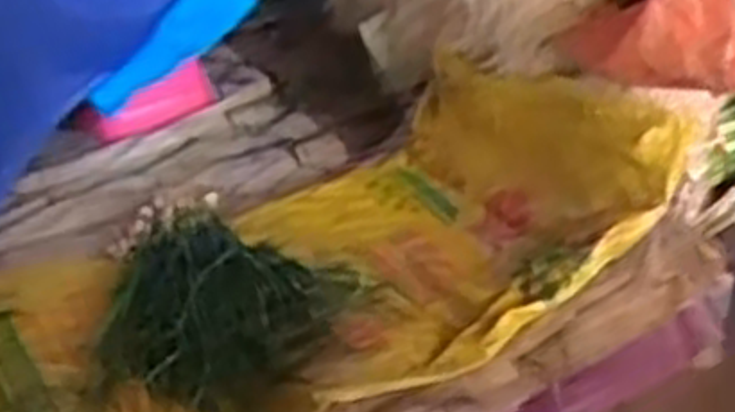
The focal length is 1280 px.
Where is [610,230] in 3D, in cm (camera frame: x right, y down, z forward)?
(25.5, 2.6, 135.3)

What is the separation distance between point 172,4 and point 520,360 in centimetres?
101.1

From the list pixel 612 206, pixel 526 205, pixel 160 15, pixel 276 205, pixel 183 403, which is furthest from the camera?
pixel 160 15

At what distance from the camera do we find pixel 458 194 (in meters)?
1.68

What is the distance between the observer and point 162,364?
4.345 feet

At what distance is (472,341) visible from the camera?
1.31 m

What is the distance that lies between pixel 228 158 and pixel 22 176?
0.31 m

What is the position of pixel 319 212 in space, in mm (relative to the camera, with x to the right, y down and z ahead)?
(-62, 8, 1685)

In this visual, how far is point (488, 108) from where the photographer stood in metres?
1.70

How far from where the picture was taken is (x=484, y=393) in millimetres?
1259

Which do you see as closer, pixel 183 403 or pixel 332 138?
pixel 183 403

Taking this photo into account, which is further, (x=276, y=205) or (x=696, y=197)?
(x=276, y=205)

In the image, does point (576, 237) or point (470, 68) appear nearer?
point (576, 237)

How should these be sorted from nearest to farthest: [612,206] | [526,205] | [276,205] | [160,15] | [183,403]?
1. [183,403]
2. [612,206]
3. [526,205]
4. [276,205]
5. [160,15]

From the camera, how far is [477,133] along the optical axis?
1700 millimetres

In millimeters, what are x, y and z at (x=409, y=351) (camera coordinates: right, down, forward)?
(43, 149, 1301)

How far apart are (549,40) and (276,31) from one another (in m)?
1.06

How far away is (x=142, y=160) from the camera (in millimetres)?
1959

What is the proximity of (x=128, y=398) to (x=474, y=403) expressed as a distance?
1.111 feet

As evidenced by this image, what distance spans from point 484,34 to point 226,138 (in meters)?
0.52

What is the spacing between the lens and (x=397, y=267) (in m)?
1.52

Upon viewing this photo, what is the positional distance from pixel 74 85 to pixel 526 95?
0.67 meters

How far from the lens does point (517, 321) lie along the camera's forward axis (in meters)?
1.33
